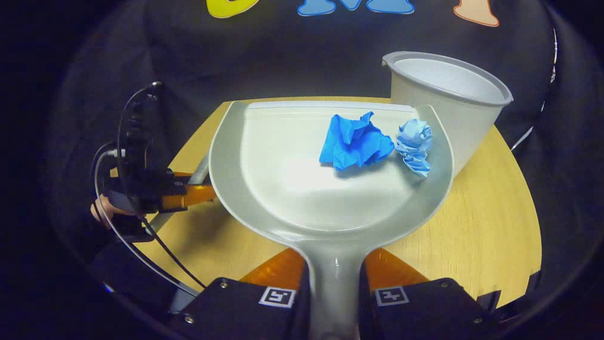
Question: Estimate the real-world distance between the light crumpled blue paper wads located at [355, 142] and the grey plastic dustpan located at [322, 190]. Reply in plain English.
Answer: That's roughly 5.3 centimeters.

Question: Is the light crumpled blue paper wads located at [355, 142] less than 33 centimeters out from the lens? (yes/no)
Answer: Yes.

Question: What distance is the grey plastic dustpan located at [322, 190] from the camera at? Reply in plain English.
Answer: The depth is 15.9 centimeters.

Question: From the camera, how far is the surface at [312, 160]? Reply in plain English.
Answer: Depth: 17.0 centimeters.

